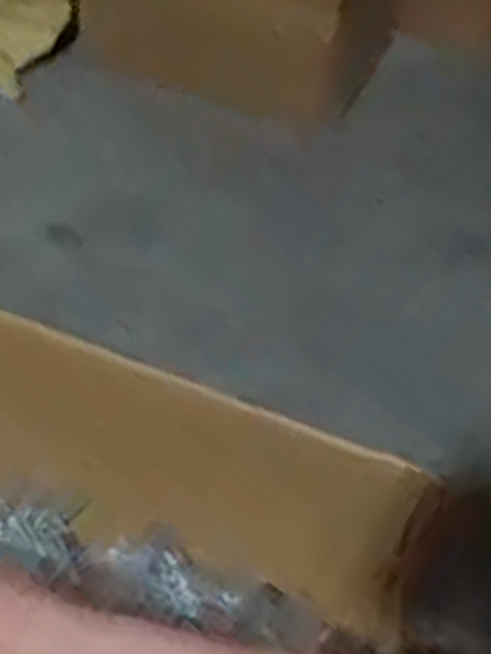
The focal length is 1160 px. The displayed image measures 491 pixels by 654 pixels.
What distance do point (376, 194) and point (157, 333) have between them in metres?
0.242

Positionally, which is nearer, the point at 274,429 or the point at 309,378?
the point at 274,429

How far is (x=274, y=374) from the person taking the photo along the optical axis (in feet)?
3.396

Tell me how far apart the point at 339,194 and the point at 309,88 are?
0.363 ft

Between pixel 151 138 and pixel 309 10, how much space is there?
199 millimetres

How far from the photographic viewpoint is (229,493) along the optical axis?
698 millimetres

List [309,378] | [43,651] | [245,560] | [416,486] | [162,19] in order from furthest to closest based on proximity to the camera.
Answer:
1. [162,19]
2. [309,378]
3. [245,560]
4. [416,486]
5. [43,651]

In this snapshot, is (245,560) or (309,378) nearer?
(245,560)

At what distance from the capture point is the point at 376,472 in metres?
0.649

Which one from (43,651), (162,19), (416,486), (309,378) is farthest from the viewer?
(162,19)

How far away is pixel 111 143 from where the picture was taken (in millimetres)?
1098

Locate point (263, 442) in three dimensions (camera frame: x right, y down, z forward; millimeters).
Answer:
(10, 65, 667)

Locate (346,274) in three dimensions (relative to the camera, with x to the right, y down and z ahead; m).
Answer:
(0.092, -0.049, 1.065)

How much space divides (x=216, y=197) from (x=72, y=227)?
0.138 m

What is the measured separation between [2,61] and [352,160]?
1.331 feet

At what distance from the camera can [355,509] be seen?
0.663 meters

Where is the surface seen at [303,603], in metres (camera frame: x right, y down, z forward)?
(0.035, 0.168, 0.720)

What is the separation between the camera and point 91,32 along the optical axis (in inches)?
49.06

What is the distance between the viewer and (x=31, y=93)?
1.166 meters

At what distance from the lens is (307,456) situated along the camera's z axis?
661 mm

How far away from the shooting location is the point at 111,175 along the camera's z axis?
3.546 ft

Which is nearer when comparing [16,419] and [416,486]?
[416,486]

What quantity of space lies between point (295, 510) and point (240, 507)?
0.117 ft
